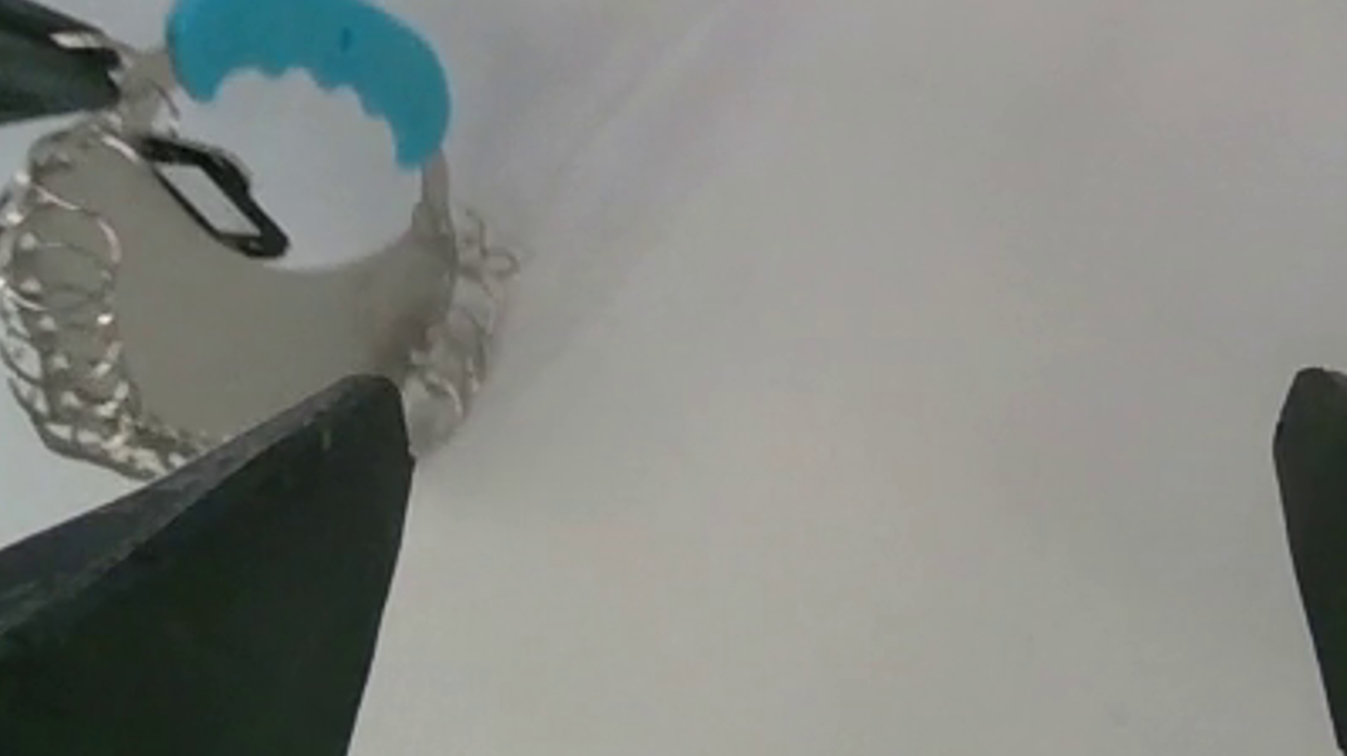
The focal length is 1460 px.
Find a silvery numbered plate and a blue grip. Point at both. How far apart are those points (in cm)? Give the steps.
Silvery numbered plate: at (173, 332), depth ≈ 32.0 cm
Blue grip: at (261, 18), depth ≈ 34.7 cm
Offset across the image ≈ 7.4 cm
Depth offset = 34.7 − 32.0 = 2.7 cm
Total distance = √(offset across the image² + depth offset²) = √(7.4² + 2.7²) = 7.9 cm
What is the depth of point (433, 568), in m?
0.411
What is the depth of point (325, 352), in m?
0.381
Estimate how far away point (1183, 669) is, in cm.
37.4
